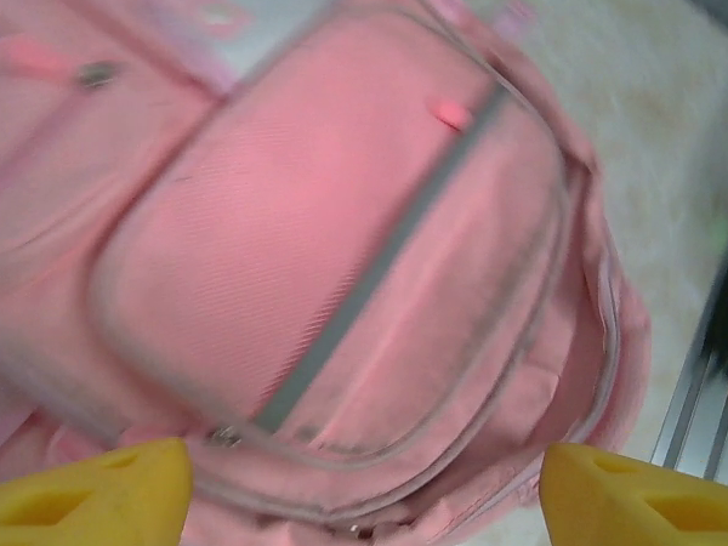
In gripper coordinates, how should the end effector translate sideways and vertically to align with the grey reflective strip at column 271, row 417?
Left by 3.7 cm, down by 5.5 cm
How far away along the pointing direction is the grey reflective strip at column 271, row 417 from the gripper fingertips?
7.8 cm
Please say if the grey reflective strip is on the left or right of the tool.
Left
